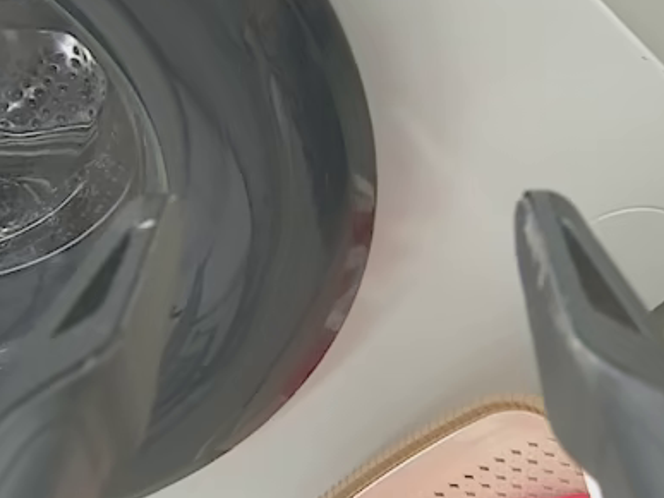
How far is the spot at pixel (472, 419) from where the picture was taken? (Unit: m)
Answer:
Relative to the camera, the spot at pixel (472, 419) sits at a depth of 0.494 metres.
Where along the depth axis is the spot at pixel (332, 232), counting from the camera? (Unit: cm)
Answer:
Along the camera's viewing axis, the spot at pixel (332, 232) is 44.1 centimetres out.
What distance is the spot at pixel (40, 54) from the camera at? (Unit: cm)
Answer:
The distance from the camera to the spot at pixel (40, 54) is 41.1 centimetres.
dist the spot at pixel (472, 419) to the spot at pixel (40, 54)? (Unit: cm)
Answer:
As the crow flies, the spot at pixel (472, 419) to the spot at pixel (40, 54) is 30.6 centimetres.
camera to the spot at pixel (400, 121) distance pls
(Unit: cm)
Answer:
The camera sees the spot at pixel (400, 121) at a depth of 43.5 centimetres.
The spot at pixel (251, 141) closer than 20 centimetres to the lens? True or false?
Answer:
False
